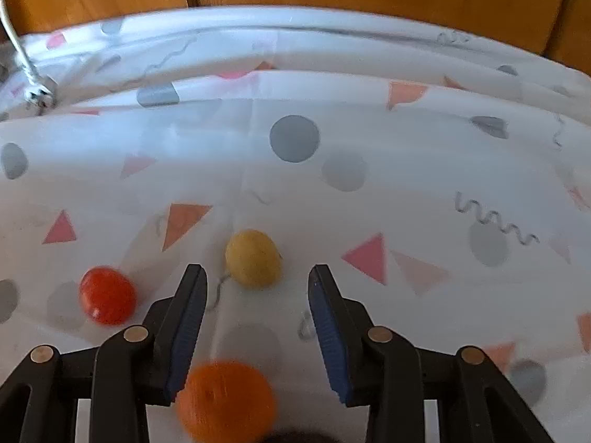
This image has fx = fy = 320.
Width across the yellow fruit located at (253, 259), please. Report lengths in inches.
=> It measures about 1 in.
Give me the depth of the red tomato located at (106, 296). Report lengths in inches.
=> 5 in, roughly.
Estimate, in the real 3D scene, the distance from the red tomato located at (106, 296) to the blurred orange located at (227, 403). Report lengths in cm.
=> ~8 cm
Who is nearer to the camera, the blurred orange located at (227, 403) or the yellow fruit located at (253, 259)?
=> Pretty sure it's the blurred orange.
